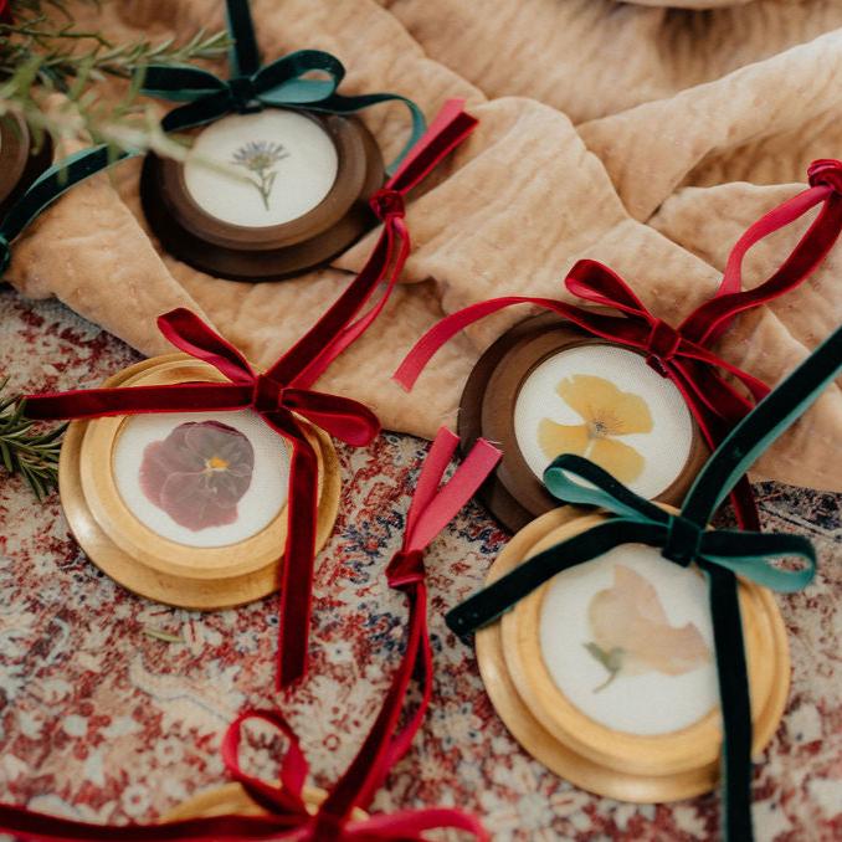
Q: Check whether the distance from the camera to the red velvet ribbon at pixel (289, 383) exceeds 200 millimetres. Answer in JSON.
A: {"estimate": true}
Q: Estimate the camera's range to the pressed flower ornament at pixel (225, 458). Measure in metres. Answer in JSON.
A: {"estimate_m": 0.339}
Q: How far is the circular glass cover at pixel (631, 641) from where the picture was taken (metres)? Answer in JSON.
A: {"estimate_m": 0.314}
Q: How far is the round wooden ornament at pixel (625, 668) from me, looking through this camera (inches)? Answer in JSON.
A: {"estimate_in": 12.2}
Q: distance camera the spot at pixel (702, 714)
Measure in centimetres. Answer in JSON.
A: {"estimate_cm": 30.7}
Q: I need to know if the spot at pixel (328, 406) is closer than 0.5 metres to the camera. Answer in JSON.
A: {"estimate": true}
